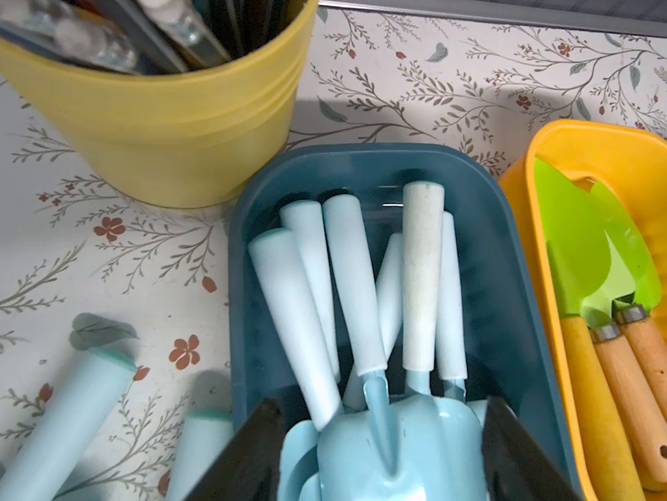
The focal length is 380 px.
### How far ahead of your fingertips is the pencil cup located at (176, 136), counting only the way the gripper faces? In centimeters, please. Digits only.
5.8

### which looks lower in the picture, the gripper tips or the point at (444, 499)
the point at (444, 499)

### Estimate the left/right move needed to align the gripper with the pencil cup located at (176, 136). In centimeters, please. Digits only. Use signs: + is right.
-6.6

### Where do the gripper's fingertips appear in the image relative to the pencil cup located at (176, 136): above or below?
below

